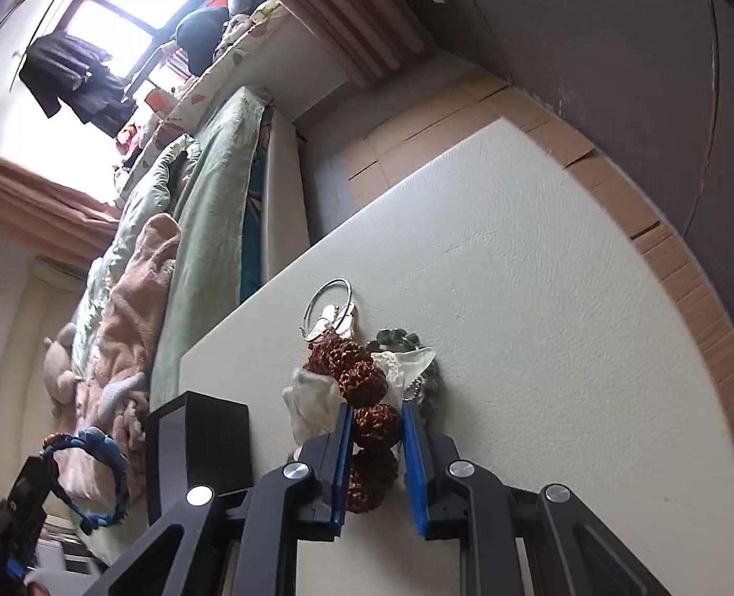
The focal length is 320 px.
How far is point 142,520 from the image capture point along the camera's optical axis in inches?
12.34

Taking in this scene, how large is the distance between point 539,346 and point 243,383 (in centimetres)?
23.4

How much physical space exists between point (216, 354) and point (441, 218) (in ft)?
0.84

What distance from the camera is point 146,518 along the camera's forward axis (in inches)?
12.06

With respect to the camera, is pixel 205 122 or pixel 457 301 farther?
pixel 205 122

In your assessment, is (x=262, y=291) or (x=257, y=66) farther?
(x=257, y=66)

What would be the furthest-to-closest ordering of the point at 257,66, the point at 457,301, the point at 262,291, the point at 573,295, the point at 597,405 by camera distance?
the point at 257,66
the point at 262,291
the point at 457,301
the point at 573,295
the point at 597,405

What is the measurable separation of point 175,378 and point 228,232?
13.33 inches

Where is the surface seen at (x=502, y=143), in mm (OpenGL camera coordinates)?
(93, 111, -193)

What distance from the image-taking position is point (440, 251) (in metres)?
0.19

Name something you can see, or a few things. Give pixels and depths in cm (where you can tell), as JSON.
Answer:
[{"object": "grey bead bracelet", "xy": [402, 340]}, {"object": "black box", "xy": [203, 440], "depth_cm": 19.5}, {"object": "brown seed-bead bracelet", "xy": [370, 423]}]

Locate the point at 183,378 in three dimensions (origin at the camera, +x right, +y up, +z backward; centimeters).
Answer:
(-22.8, -9.4, -34.1)

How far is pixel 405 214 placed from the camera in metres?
0.22

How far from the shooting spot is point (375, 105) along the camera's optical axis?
4.097 feet

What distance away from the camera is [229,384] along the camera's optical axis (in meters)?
0.27

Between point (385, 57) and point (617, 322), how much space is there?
153.0 centimetres

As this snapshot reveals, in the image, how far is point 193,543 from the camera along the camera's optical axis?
0.146ft

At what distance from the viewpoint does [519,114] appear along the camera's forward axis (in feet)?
2.52
